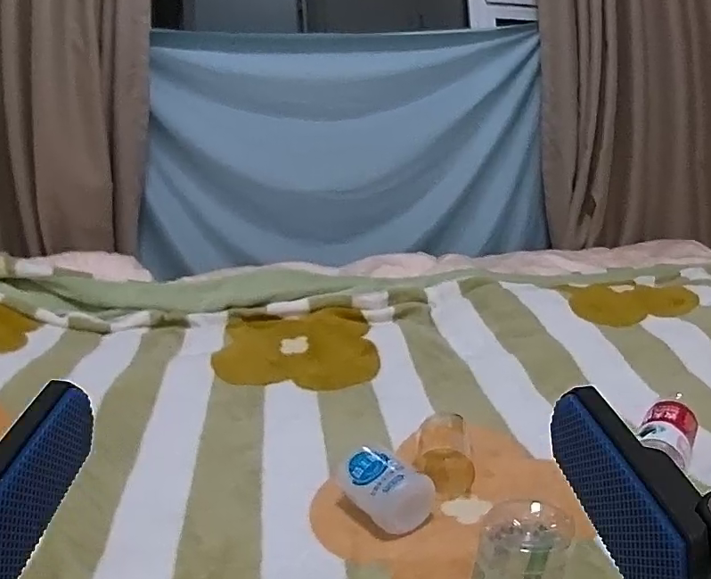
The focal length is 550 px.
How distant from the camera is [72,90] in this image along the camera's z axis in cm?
96.9

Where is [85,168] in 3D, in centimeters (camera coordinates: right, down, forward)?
(-56.0, -24.4, 102.6)

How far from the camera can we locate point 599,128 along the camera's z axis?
52.64 inches

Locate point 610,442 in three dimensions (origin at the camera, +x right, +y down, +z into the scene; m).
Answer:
(0.045, 0.027, 0.086)

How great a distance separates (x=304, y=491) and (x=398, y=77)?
1.10 meters

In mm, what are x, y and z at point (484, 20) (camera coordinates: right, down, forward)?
(374, -746, 1386)

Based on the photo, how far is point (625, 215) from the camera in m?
1.45

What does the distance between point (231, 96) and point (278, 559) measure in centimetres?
111.3

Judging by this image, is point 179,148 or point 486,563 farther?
point 179,148

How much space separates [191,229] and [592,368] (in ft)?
3.29

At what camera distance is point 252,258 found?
1390mm

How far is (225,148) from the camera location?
1289 millimetres

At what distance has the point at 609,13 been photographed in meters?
1.22

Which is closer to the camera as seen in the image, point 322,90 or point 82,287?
point 82,287

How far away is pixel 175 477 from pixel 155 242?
2.984 ft

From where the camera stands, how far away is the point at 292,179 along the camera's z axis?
1.35 metres

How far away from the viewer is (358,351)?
818mm

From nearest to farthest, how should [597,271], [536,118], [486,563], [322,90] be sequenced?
[486,563] < [597,271] < [322,90] < [536,118]

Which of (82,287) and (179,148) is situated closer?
(82,287)

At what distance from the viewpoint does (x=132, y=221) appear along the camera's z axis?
118.3 centimetres

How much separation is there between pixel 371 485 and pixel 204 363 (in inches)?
14.91

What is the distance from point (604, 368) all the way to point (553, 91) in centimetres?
91.5

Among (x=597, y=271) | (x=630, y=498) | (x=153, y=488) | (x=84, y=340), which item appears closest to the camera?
(x=630, y=498)
